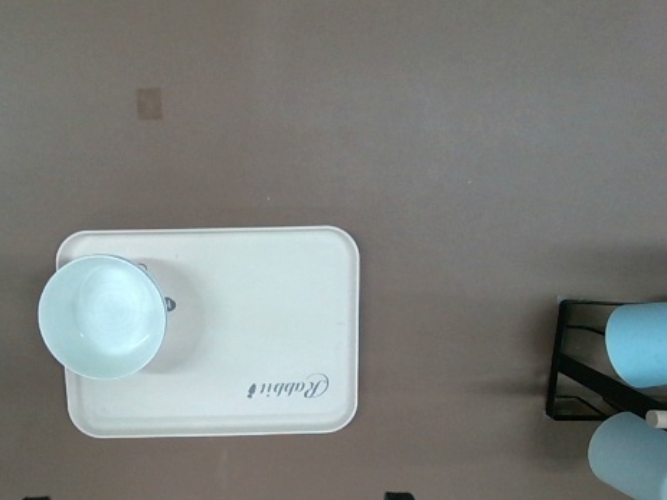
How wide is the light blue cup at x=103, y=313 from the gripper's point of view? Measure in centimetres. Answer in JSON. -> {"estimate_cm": 12.0}
